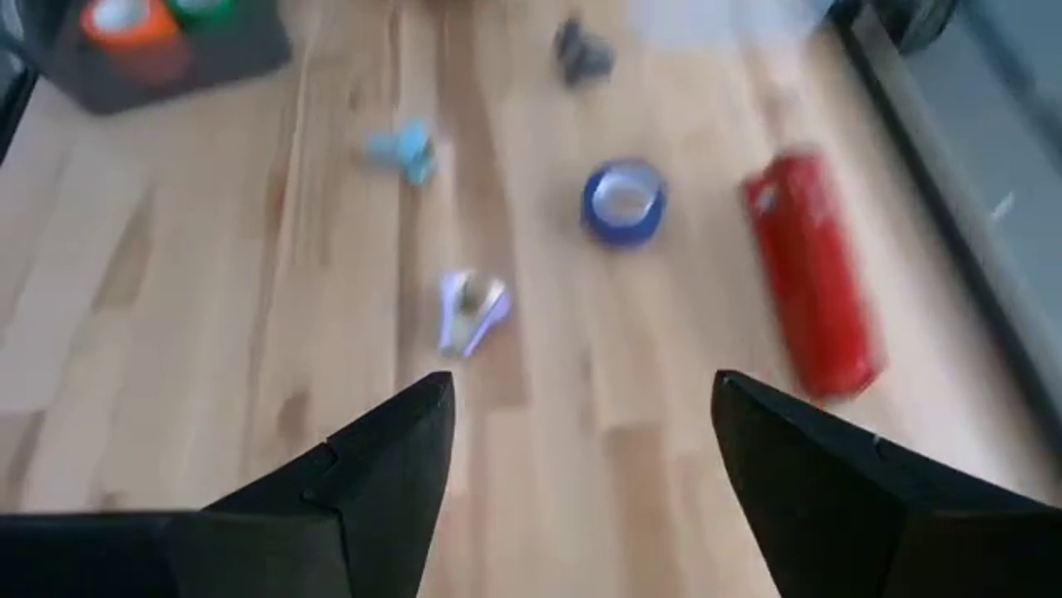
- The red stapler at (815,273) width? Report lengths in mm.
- 57 mm
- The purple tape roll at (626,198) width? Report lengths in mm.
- 61 mm
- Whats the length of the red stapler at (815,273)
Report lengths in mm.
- 173 mm
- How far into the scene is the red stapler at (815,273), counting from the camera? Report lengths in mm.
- 343 mm
